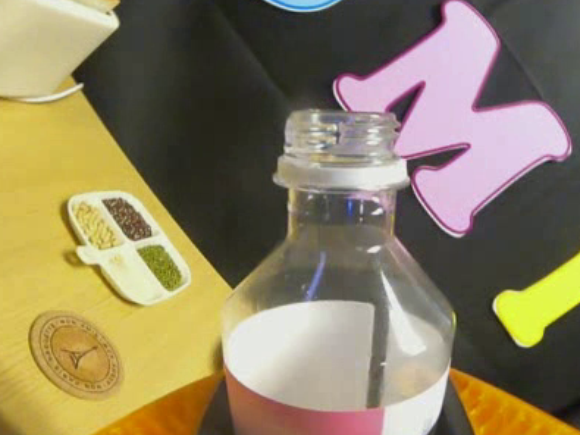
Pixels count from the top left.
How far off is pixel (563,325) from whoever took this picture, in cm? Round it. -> Around 75 cm
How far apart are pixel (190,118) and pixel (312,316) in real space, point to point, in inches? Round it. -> Around 27 in
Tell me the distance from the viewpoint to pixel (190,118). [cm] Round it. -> Around 73 cm
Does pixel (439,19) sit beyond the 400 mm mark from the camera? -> Yes
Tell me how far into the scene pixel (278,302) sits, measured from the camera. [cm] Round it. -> Around 11 cm
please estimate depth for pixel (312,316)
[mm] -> Around 101 mm
